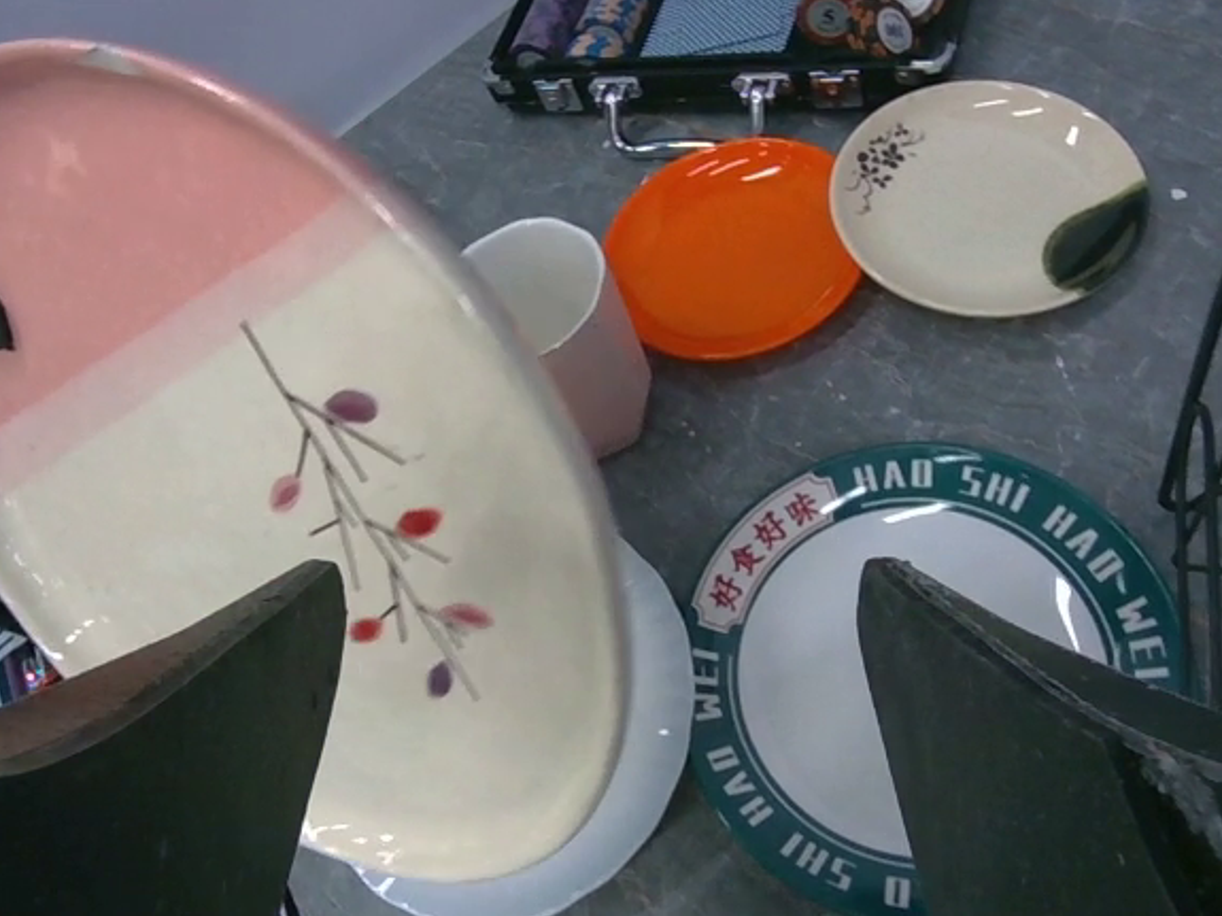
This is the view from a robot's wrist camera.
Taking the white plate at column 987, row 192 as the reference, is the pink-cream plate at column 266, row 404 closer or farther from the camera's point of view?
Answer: closer
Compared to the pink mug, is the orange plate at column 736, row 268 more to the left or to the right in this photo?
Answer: right
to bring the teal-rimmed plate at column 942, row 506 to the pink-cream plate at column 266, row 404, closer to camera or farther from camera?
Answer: closer
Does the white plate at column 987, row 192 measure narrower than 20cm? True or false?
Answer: true
